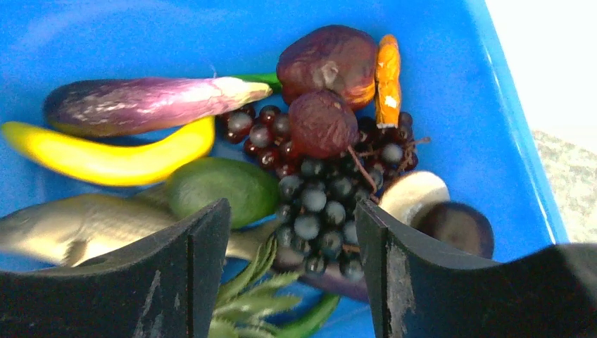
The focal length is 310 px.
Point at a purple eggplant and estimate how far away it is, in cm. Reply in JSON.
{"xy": [108, 107], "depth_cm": 22.2}
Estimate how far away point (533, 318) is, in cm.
3.9
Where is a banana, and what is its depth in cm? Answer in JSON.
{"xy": [104, 165], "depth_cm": 23.2}
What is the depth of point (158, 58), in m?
0.233
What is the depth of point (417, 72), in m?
0.275
